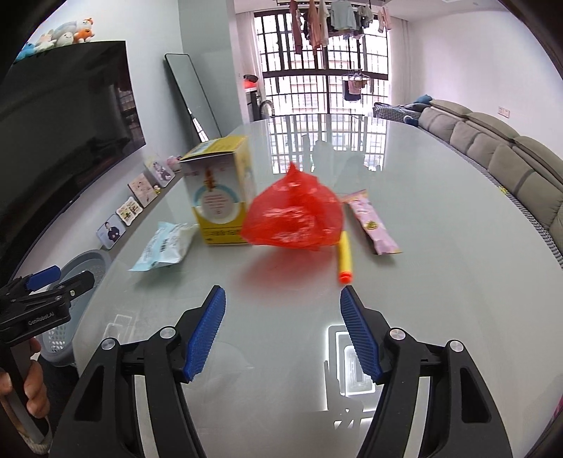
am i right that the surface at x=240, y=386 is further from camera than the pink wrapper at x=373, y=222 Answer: No
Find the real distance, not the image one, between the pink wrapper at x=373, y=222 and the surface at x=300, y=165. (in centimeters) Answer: Just about 24.6 cm.
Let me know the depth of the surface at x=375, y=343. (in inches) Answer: Maybe 2.8 in.
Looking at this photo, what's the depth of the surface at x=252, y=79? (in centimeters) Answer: About 254.1 cm from the camera.
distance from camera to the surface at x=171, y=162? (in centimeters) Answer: The depth is 143.9 cm.
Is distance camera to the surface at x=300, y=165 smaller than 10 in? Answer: No
